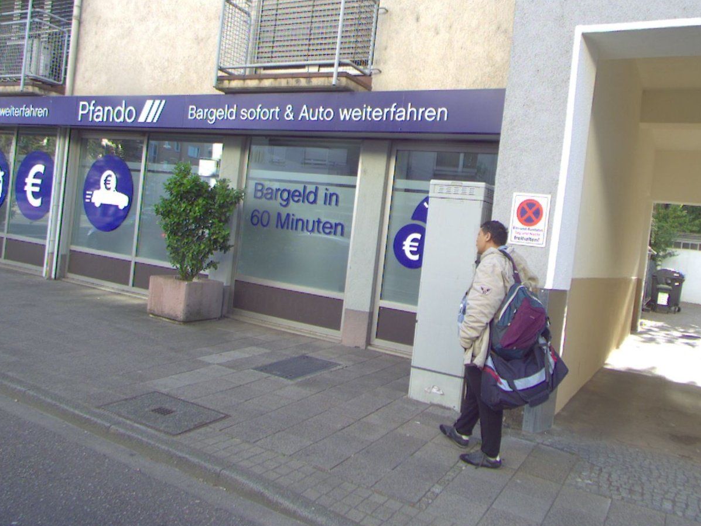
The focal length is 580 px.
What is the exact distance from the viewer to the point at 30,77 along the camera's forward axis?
31.0 feet

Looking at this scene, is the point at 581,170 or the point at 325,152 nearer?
the point at 581,170

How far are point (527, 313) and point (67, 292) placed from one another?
7.57 metres

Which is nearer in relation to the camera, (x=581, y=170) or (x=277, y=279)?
(x=581, y=170)

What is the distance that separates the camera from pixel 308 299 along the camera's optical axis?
7452 millimetres

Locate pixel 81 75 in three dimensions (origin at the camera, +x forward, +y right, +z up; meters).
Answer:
(9.78, -4.46, 3.00)

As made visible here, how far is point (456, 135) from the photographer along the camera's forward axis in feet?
19.5

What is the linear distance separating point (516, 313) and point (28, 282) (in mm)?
8498

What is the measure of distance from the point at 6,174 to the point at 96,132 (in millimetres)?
2714

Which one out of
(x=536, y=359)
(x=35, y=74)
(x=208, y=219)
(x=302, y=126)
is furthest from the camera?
(x=35, y=74)

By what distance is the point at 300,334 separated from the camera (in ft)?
24.2

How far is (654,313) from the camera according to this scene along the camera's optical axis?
1916 centimetres

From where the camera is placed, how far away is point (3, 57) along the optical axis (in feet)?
32.4

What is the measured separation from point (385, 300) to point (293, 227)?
1.59m

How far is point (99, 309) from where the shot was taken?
7754 mm

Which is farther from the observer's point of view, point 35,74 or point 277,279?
point 35,74

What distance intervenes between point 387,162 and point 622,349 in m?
5.94

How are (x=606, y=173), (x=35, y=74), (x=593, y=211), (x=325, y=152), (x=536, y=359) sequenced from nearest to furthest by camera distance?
(x=536, y=359) → (x=593, y=211) → (x=606, y=173) → (x=325, y=152) → (x=35, y=74)

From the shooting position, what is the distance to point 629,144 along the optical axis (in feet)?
26.2

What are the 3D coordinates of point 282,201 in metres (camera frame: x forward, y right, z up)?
(7.62, -0.89, 0.77)

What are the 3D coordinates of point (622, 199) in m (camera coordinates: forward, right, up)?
(7.95, 3.83, 0.86)

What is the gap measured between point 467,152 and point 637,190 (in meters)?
5.11

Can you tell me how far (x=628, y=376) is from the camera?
7401 millimetres
